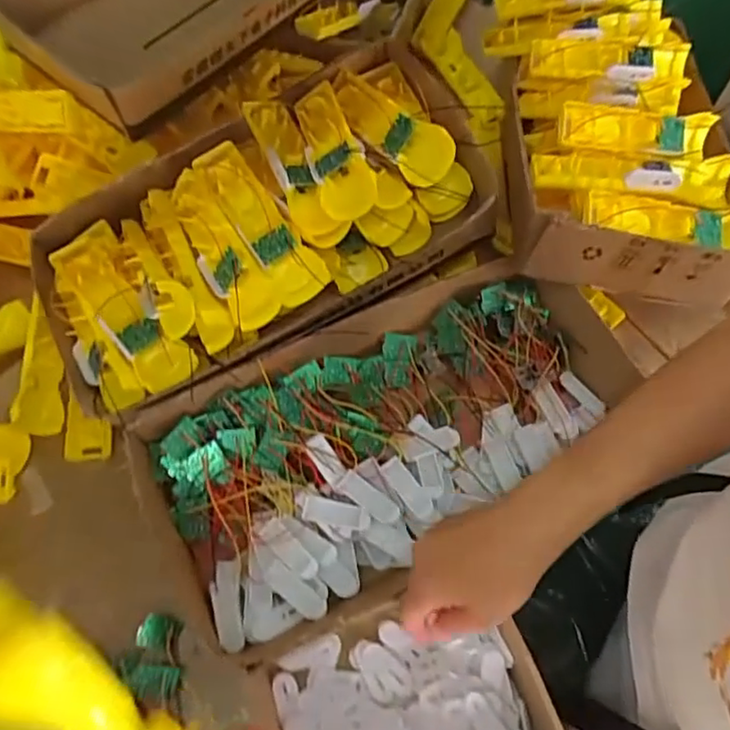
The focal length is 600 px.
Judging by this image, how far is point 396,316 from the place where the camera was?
0.58 meters

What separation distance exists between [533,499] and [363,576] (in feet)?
0.69

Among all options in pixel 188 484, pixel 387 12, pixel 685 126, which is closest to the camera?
pixel 188 484

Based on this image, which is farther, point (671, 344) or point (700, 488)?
point (671, 344)

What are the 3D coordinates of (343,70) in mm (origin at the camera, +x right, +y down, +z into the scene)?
(-21, -284, 581)

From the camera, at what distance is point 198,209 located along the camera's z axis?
536mm

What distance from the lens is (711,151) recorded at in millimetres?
595

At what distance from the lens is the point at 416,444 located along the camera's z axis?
0.54m

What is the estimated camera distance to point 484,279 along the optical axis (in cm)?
59.3

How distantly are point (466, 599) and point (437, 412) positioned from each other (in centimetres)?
22.3

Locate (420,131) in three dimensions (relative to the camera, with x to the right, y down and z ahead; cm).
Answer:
(4.9, -20.8, 53.5)

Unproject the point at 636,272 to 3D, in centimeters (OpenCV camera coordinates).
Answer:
(24.7, -8.4, 54.7)

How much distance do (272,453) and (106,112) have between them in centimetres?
40.0

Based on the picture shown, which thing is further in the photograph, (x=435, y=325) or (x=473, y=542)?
(x=435, y=325)

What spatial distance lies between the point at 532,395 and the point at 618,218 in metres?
0.18

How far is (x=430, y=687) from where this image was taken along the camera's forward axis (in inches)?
19.38

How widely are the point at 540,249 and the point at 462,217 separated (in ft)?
0.29

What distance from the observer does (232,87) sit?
27.22 inches

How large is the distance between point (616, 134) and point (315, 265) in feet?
1.05

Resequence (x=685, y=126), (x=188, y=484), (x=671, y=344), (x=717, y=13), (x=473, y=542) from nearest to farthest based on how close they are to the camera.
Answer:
(x=473, y=542)
(x=188, y=484)
(x=685, y=126)
(x=671, y=344)
(x=717, y=13)

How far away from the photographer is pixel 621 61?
60.7 cm

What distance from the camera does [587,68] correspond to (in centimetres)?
61.4

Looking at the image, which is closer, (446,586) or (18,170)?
(446,586)
